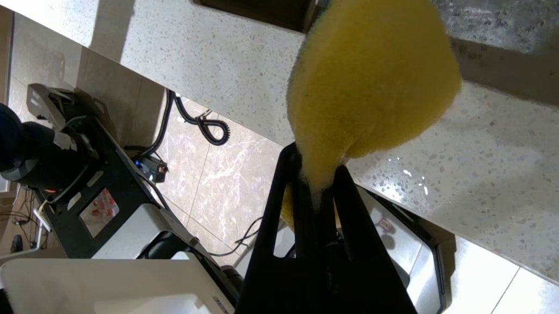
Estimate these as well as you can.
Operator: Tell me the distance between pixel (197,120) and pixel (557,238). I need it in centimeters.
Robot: 151.0 centimeters.
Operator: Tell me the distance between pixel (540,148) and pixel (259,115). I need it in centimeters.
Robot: 23.3 centimeters.
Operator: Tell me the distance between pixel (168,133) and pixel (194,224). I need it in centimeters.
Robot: 47.5 centimeters.
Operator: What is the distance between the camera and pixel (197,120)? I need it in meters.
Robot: 1.602 meters.
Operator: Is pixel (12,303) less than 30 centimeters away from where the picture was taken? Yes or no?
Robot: Yes.
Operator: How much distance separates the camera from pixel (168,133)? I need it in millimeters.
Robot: 1738 millimeters.
